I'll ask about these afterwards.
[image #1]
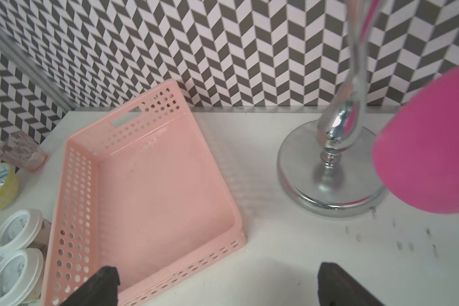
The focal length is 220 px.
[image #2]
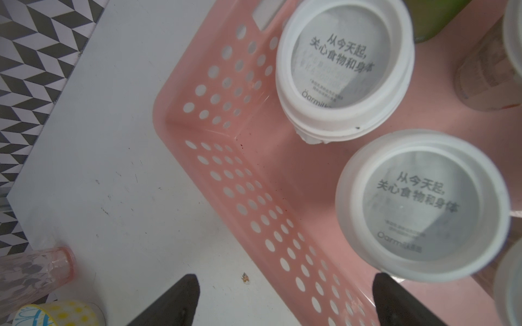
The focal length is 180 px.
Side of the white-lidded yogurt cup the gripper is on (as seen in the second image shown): left
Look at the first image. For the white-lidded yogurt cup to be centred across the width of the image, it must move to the right.
